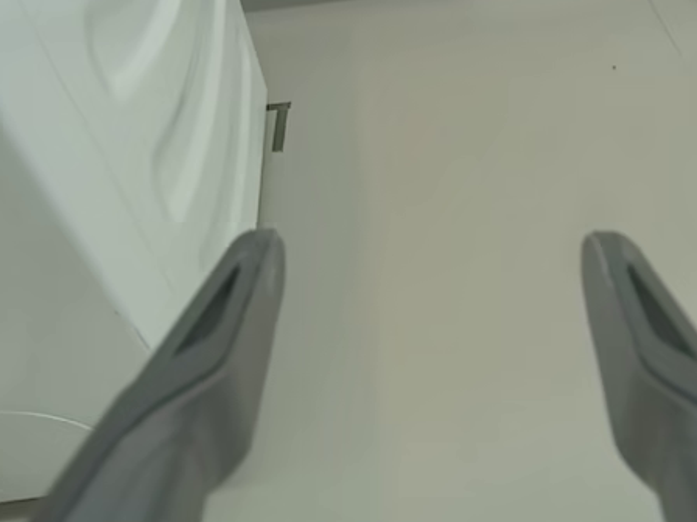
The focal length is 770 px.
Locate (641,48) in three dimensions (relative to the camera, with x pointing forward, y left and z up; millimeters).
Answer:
(789, -310, 229)

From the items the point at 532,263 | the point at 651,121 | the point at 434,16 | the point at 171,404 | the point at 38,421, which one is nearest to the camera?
the point at 171,404

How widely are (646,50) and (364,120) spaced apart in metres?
0.310

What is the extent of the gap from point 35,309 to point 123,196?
6.9 cm

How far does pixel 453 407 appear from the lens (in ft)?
1.776

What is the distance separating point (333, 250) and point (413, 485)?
0.230 meters

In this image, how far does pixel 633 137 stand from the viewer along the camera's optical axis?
699 mm

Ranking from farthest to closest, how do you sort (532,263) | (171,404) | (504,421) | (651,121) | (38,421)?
(651,121), (532,263), (504,421), (38,421), (171,404)

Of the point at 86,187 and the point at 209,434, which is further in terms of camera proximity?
the point at 86,187

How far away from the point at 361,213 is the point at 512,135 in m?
0.171

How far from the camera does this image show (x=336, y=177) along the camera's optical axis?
0.728 meters

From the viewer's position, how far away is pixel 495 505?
19.20 inches

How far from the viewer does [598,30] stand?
0.820m

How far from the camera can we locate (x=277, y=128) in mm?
792

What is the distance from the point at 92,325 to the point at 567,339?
0.342 meters

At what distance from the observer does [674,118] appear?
2.322ft

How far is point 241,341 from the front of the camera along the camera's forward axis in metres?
0.090

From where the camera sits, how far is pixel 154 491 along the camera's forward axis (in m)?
0.071

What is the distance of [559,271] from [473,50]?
33.3 centimetres

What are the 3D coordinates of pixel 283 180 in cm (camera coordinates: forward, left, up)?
(73.6, 6.5, 8.0)

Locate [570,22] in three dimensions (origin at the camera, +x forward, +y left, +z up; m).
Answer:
(0.841, -0.247, 0.273)

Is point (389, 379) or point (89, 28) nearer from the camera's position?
point (89, 28)
